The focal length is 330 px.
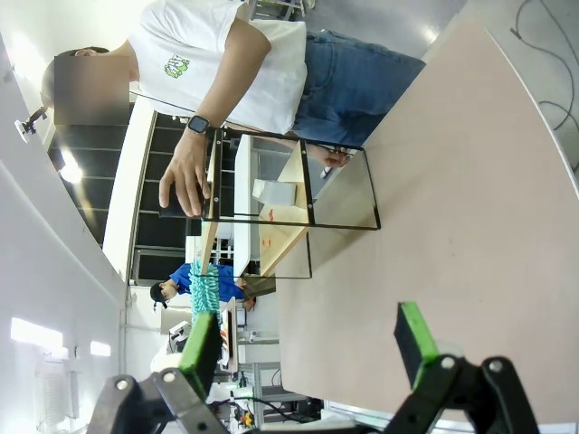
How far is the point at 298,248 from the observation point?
113.0 centimetres

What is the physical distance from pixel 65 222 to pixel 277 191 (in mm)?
3032

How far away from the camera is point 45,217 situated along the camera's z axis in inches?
89.74

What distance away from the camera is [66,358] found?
8.448 feet

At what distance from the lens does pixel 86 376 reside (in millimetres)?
3067

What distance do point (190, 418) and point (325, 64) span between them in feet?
2.559

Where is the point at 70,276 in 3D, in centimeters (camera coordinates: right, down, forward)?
(-234.3, 56.1, 286.5)

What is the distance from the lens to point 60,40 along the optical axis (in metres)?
3.168

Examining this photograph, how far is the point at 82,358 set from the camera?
3039 millimetres

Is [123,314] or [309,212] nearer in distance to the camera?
[309,212]

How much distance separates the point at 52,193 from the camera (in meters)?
2.386

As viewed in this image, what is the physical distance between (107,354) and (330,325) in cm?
458.4

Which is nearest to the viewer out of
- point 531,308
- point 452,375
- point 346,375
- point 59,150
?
point 452,375

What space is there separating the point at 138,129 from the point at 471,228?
642.9cm

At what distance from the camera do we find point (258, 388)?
2203 millimetres

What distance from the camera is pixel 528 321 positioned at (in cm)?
30.5

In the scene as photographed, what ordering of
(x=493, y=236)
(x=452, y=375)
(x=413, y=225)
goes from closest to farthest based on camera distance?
(x=452, y=375), (x=493, y=236), (x=413, y=225)

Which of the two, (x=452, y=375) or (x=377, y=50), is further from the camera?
(x=377, y=50)

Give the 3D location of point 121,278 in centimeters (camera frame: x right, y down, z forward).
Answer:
(-296.1, 95.8, 512.0)

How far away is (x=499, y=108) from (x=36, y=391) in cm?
323.8

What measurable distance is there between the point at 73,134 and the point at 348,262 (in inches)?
254.99

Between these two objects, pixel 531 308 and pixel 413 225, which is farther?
pixel 413 225

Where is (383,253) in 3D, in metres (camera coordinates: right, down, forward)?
(0.187, 0.061, 0.635)
